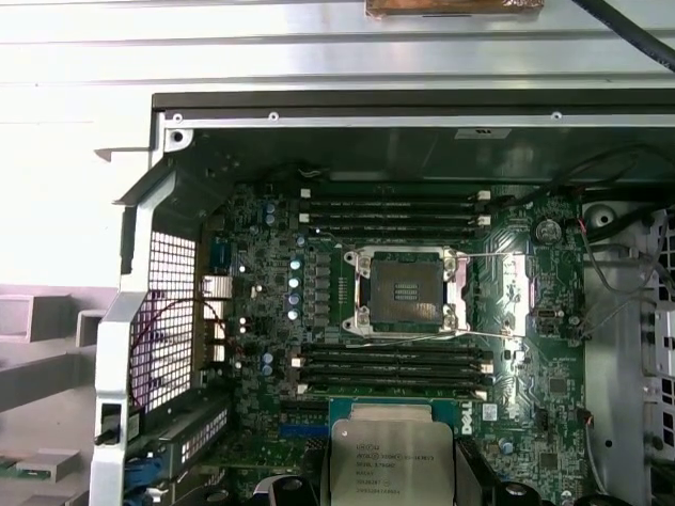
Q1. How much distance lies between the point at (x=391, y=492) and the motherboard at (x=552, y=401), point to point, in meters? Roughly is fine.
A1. Approximately 0.26 m

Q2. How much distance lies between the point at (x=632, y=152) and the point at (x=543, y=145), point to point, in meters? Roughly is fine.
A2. Approximately 0.06 m

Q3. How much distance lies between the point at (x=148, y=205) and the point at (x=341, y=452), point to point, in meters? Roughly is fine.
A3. Approximately 0.17 m

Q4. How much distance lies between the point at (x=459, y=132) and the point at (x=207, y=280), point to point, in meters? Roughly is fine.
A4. Approximately 0.21 m

